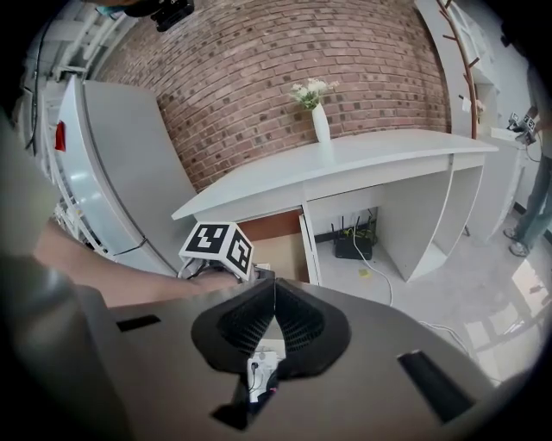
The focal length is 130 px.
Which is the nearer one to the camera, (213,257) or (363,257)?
(213,257)

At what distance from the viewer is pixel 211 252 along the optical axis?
15.0 centimetres

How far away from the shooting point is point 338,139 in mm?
603

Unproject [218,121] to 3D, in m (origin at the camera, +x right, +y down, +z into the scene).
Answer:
(-0.350, -0.573, 0.628)

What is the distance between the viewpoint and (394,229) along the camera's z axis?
62.8 cm

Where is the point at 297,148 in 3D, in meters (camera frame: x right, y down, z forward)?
(0.106, -0.390, 0.679)

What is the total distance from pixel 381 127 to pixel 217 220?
1030 millimetres

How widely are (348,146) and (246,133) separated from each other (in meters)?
0.581

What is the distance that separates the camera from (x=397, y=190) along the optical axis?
1.745 ft

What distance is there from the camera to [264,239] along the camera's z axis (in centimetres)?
45.9

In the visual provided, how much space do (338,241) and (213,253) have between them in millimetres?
988

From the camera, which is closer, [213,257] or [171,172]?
[213,257]

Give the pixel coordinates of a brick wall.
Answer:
(302, 52)

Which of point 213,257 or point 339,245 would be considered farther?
point 339,245

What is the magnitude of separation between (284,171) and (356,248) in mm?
851

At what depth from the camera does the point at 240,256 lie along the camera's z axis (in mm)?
181

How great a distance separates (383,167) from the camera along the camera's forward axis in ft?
0.738

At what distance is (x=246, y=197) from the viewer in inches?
11.80
